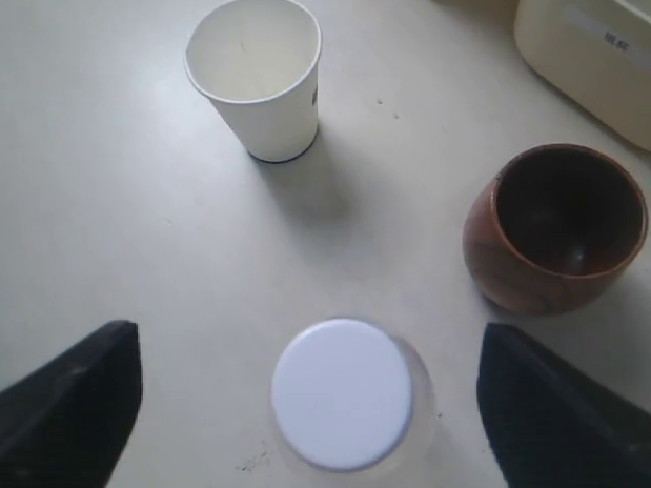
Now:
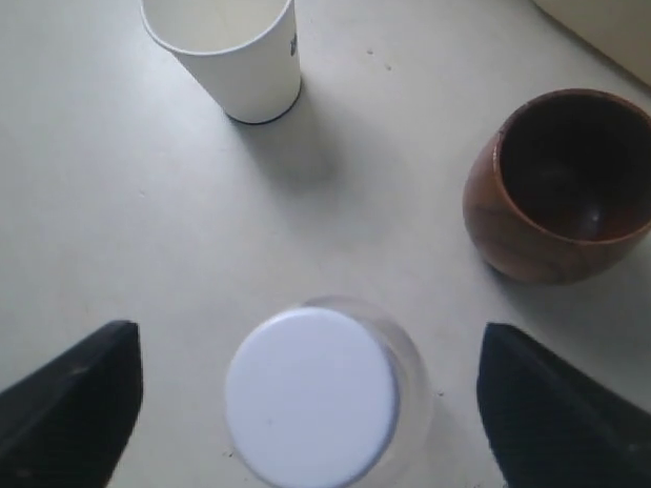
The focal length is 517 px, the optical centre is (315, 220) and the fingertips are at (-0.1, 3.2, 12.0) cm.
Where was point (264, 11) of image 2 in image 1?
[287, 65]
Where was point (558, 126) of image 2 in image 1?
[547, 176]
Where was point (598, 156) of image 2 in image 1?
[582, 202]
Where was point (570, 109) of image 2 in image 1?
[557, 162]
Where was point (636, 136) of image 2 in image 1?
[615, 187]
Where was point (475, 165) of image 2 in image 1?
[474, 207]
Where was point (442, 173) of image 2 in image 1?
[443, 212]
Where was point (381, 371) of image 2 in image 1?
[401, 371]
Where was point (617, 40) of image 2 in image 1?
[601, 102]
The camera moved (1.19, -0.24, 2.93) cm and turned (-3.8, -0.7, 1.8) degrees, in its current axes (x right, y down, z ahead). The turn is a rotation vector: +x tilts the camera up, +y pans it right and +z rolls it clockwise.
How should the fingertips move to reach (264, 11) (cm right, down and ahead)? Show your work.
In image 1: (287, 65)
Lens distortion: small
Corrected for the turn = (287, 65) rotated by (3.8, 0.7, -1.8) degrees = (287, 28)
Shift in x = 287 − 264 = 23 px
Pixels from centre = 287 − 315 = -28 px
Depth = (focal length × move right − pixels from centre × move ahead) / shift = (517 × 1.19 − (-28) × 2.93) / 23 = (615.23 − (-82.04)) / 23 = 697.27 / 23 = 30.3 cm
Right of the camera = (x − centre x) × depth / focal length = (264 − 315) × 30.3 / 517 = -3.0 cm
Down from the camera = (y − centre y) × depth / focal length = (11 − 220) × 30.3 / 517 = -12.2 cm
Offset = (right, down, depth) − fingertips = (-3.0, -12.2, 30.3) − (-0.1, 3.2, 12.0) = (-2.9, -15.4, 18.3) cm
Is that point where the fingertips would close? no
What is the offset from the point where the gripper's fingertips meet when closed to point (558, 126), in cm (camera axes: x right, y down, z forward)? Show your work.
In image 1: (547, 176)
Lens distortion: small
Corrected for the turn = (547, 176) rotated by (3.8, 0.7, -1.8) degrees = (555, 133)
Shift in y = 133 − 126 = 7 px, too small to triangulate
Depth by eye ≈ 22.9 cm
Right of the camera = (x − centre x) × depth / focal length = (558 − 315) × 22.9 / 517 = 10.8 cm
Down from the camera = (y − centre y) × depth / focal length = (126 − 220) × 22.9 / 517 = -4.2 cm
Offset = (right, down, depth) − fingertips = (10.8, -4.2, 22.9) − (-0.1, 3.2, 12.0) = (10.9, -7.4, 10.9) cm
Is that point where the fingertips would close? no
